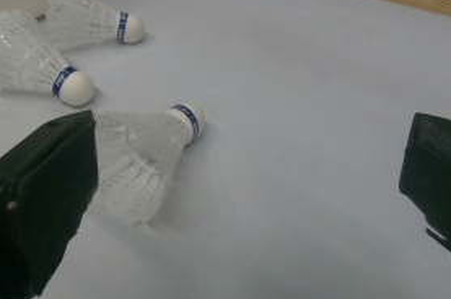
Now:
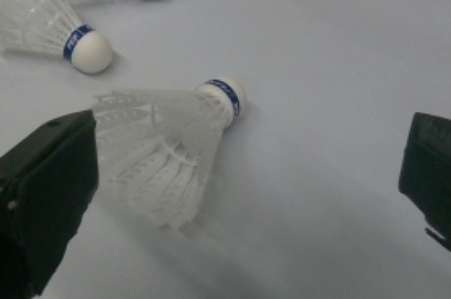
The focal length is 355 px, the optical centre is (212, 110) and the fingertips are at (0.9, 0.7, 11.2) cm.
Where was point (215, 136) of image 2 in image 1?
[177, 149]
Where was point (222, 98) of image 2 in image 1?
[183, 119]
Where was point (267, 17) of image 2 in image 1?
[227, 54]
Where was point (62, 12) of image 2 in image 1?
[51, 56]
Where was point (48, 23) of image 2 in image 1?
[39, 66]
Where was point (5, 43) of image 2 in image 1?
[3, 83]
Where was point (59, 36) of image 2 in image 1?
[49, 76]
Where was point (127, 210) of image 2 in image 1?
[107, 213]
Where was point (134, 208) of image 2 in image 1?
[113, 211]
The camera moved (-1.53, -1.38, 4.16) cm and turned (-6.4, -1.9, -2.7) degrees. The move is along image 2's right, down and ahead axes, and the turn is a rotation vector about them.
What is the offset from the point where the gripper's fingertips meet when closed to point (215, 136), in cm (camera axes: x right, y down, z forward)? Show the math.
Match in image 1: (177, 149)
Lens distortion: small
Corrected for the turn = (177, 149) rotated by (6.4, 1.9, 2.7) degrees = (188, 108)
Shift in y = 108 - 136 = -28 px
Pixels from centre = 108 - 110 = -2 px
Depth = (focal length × move down - pixels from centre × move ahead) / shift = (355 × (-1.38) - (-2) × 4.16) / (-28) = (-489.9 - (-8.32)) / (-28) = -481.58 / (-28) = 17.2 cm
Right of the camera = (x - centre x) × depth / focal length = (215 - 212) × 17.2 / 355 = 0.1 cm
Down from the camera = (y - centre y) × depth / focal length = (136 - 110) × 17.2 / 355 = 1.3 cm
From the fingertips = (right, down, depth) - fingertips = (0.1, 1.3, 17.2) - (0.9, 0.7, 11.2) = (-0.8, 0.6, 6.0) cm
Between the fingers? no
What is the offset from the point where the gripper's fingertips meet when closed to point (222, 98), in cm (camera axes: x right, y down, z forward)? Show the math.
Match in image 1: (183, 119)
Lens distortion: small
Corrected for the turn = (183, 119) rotated by (6.4, 1.9, 2.7) degrees = (195, 78)
Shift in x = 195 - 222 = -27 px
Pixels from centre = 195 - 212 = -17 px
Depth = (focal length × move right - pixels from centre × move ahead) / shift = (355 × (-1.53) - (-17) × 4.16) / (-27) = (-543.15 - (-70.72)) / (-27) = -472.43 / (-27) = 17.5 cm
Right of the camera = (x - centre x) × depth / focal length = (222 - 212) × 17.5 / 355 = 0.5 cm
Down from the camera = (y - centre y) × depth / focal length = (98 - 110) × 17.5 / 355 = -0.6 cm
From the fingertips = (right, down, depth) - fingertips = (0.5, -0.6, 17.5) - (0.9, 0.7, 11.2) = (-0.4, -1.3, 6.3) cm
Between the fingers? no
